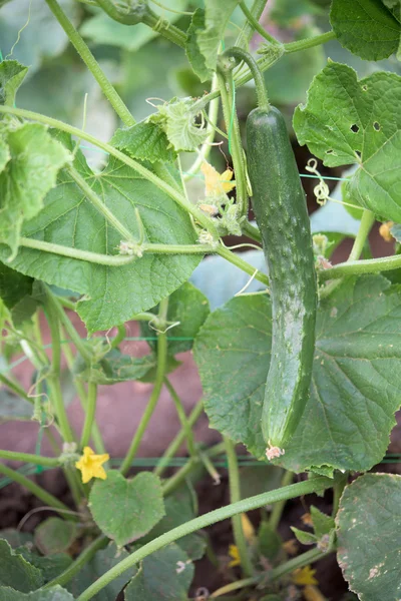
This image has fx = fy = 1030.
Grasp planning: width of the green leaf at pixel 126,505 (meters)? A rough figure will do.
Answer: 0.06 m.
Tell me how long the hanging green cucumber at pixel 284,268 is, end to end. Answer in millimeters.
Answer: 264 mm.
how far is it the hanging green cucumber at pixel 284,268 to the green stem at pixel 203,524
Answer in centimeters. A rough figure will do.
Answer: 18 cm.
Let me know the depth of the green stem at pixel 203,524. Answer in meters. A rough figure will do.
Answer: 0.70 m.
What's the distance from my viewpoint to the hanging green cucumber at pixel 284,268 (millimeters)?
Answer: 692 mm.
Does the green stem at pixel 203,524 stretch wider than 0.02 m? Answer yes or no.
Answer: No.
